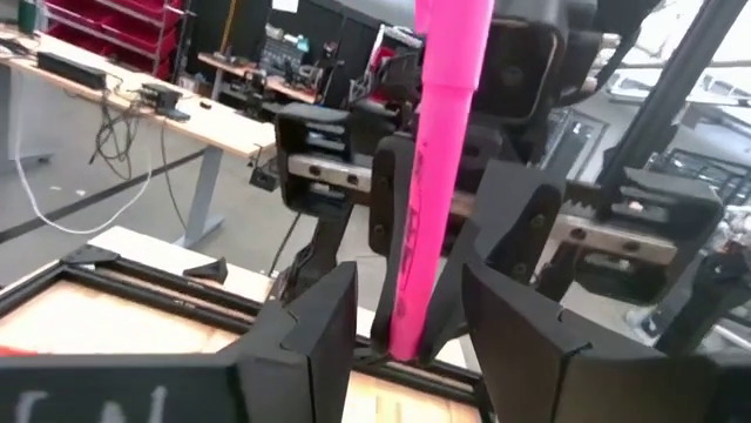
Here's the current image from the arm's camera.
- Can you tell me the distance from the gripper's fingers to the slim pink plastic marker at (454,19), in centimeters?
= 7
